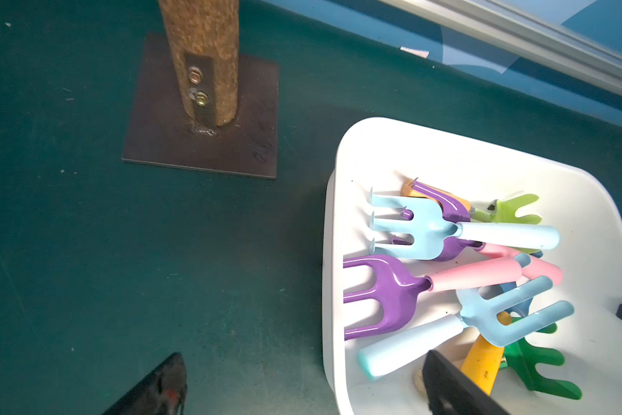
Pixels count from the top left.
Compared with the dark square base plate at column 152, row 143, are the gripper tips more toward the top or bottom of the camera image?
bottom
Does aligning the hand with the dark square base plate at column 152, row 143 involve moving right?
no
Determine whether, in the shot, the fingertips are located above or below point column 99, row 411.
above
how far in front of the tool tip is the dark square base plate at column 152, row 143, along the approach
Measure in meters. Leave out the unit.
0.167
